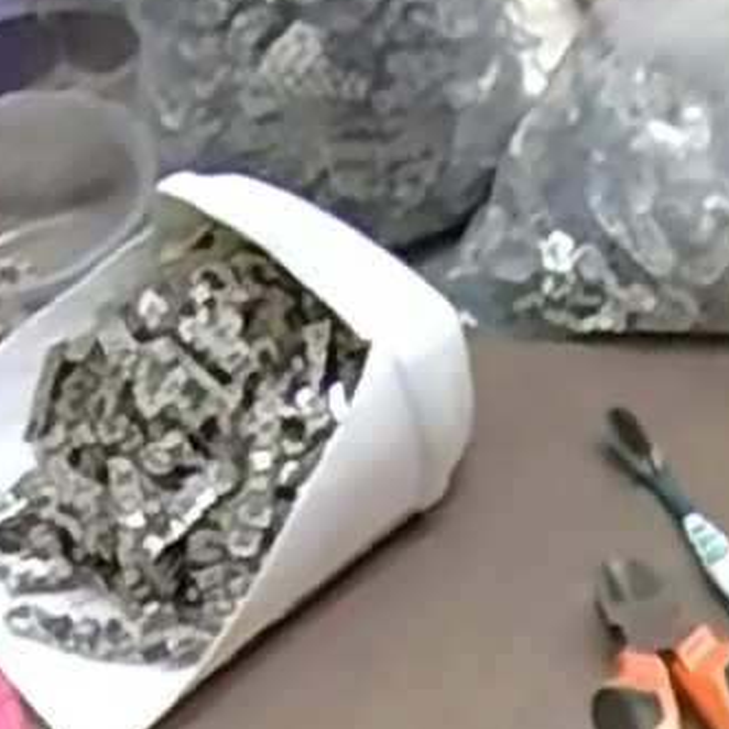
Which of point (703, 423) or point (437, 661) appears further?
point (703, 423)

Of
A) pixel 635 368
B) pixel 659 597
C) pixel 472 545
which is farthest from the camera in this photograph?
pixel 635 368

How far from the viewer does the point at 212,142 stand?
65.1 cm

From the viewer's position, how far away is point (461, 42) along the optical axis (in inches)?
25.40

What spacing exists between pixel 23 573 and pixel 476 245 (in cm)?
22.0

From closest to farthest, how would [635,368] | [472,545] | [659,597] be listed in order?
[659,597], [472,545], [635,368]

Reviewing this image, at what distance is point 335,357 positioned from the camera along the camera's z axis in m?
0.57

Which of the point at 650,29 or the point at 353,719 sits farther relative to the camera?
the point at 650,29

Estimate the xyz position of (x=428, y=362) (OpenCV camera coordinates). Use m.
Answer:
(0.021, -0.001, 0.557)

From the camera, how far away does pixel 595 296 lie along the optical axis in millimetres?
656

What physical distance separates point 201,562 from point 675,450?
0.561 ft

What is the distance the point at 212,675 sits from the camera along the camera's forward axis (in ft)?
1.81

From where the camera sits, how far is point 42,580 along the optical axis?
57.8cm

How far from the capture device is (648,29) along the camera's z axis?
0.72 metres

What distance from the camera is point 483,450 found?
0.64 meters

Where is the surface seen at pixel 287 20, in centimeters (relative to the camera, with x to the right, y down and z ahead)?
(-2.8, -12.2, 61.3)

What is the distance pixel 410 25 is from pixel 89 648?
24.5 cm

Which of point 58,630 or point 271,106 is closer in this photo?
point 58,630

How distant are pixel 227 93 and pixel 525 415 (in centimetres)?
16.2

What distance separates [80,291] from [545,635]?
0.691 feet

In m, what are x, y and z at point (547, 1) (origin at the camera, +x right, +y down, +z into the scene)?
(0.093, -0.185, 0.870)

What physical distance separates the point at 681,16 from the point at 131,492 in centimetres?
30.9

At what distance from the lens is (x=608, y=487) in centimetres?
60.8
